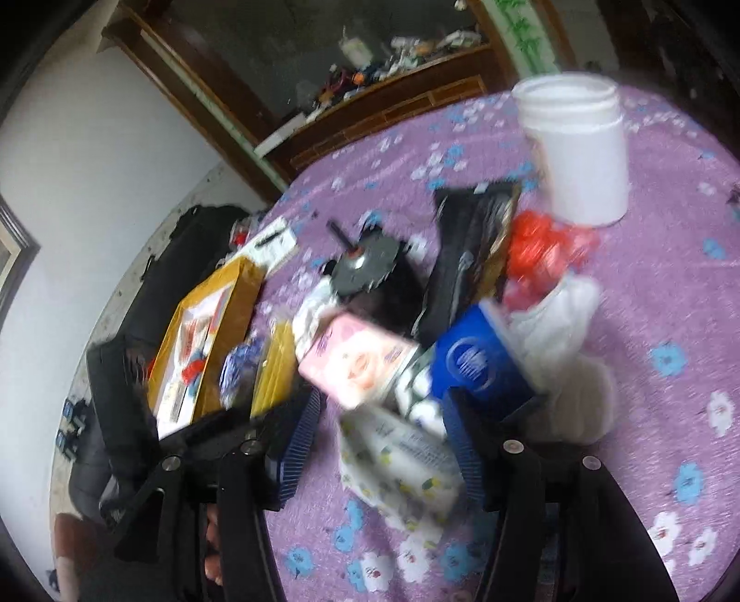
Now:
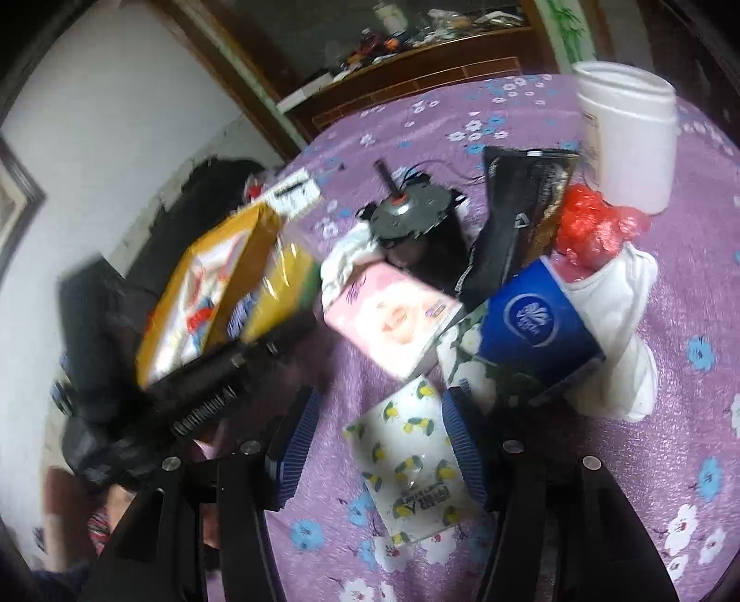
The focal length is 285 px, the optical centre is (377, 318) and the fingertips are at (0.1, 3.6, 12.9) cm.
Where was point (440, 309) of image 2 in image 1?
[396, 354]
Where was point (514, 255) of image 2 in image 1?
[460, 296]
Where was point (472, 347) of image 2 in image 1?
[422, 390]
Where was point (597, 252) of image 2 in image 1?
[545, 279]
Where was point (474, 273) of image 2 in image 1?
[426, 316]
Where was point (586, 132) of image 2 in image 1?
[532, 156]
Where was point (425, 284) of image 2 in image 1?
[384, 330]
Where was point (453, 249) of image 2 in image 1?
[403, 299]
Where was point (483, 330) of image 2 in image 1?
[431, 375]
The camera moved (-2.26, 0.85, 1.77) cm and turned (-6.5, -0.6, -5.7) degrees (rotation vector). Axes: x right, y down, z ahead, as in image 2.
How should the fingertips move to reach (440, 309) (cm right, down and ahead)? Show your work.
In image 1: (396, 354)
Lens distortion: small
Without the rotation = (396, 354) rotated by (6.5, 0.6, 5.7) degrees = (397, 323)
Disparity in x = 397 - 440 = -43 px
Pixels from centre = 397 - 377 = 20 px
Depth = (focal length * move right - pixels from centre * move ahead) / disparity = (285 * (-2.26) - 20 * 1.77) / (-43) = (-644.1 - 35.4) / (-43) = -679.5 / (-43) = 15.8 cm
Right of the camera = (x - centre x) * depth / focal length = (440 - 377) * 15.8 / 285 = 3.5 cm
Down from the camera = (y - centre y) * depth / focal length = (309 - 318) * 15.8 / 285 = -0.5 cm
Offset = (right, down, depth) - fingertips = (3.5, -0.5, 15.8) - (0.1, 3.6, 12.9) = (3.4, -4.1, 2.9) cm
If I closed now, would that point be between the fingertips? no
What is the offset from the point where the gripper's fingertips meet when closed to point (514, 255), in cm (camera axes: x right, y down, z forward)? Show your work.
In image 1: (460, 296)
Lens distortion: too large to triangulate
Estimated depth ~ 14.1 cm
Right of the camera ~ 7.6 cm
Down from the camera ~ -3.5 cm
Offset = (right, down, depth) - fingertips = (7.6, -3.5, 14.1) - (0.1, 3.6, 12.9) = (7.5, -7.1, 1.2) cm
If I closed now, would that point be between the fingertips? no
